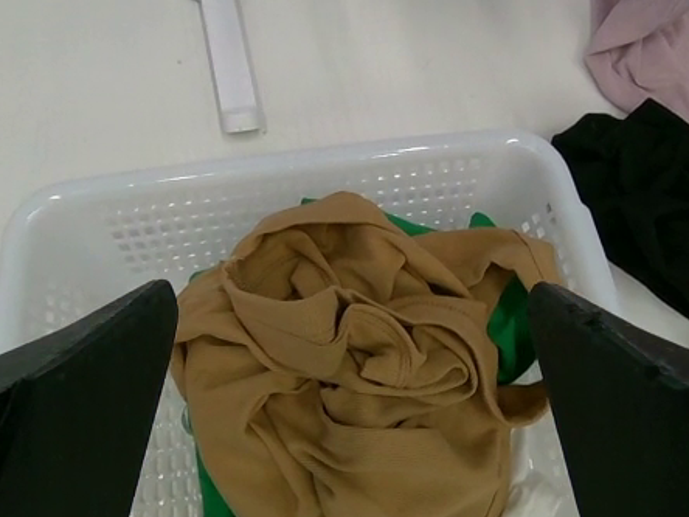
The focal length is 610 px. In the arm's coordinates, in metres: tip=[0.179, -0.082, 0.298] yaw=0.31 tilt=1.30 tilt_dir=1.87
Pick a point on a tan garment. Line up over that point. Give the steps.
Tan garment: at (363, 373)
Going straight down, the gripper lands at: (345, 407)
Offset right in the image ~ 0.008 m
Offset up in the image ~ 0.016 m
Image right, in the arm's axes = (cos(yaw), sin(yaw)) = (cos(0.31), sin(0.31)) = (0.952, 0.305)
Image up, in the arm's axes = (-sin(yaw), cos(yaw)) = (-0.305, 0.952)
Move = offset right * image right + offset up * image up = 0.008 * (0.952, 0.305) + 0.016 * (-0.305, 0.952) = (0.003, 0.018) m
New position = tip + move = (0.179, -0.082) + (0.003, 0.018) = (0.182, -0.064) m
Length of the move = sqrt(0.003**2 + 0.018**2) = 0.018 m
Lined up before the move (within 0.02 m)? 0.018 < 0.02, so yes
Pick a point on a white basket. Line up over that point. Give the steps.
White basket: at (69, 218)
Going straight down, the gripper lands at: (345, 407)
Offset right in the image ~ -0.173 m
Offset up in the image ~ 0.110 m
Image right, in the arm's axes = (cos(yaw), sin(yaw)) = (cos(0.31), sin(0.31)) = (0.952, 0.305)
Image up, in the arm's axes = (-sin(yaw), cos(yaw)) = (-0.305, 0.952)
Move = offset right * image right + offset up * image up = -0.173 * (0.952, 0.305) + 0.110 * (-0.305, 0.952) = (-0.198, 0.052) m
New position = tip + move = (0.179, -0.082) + (-0.198, 0.052) = (-0.019, -0.030) m
Length of the move = sqrt((-0.198)**2 + 0.052**2) = 0.205 m
Lined up before the move (within 0.02 m)? 0.205 >= 0.02, so no
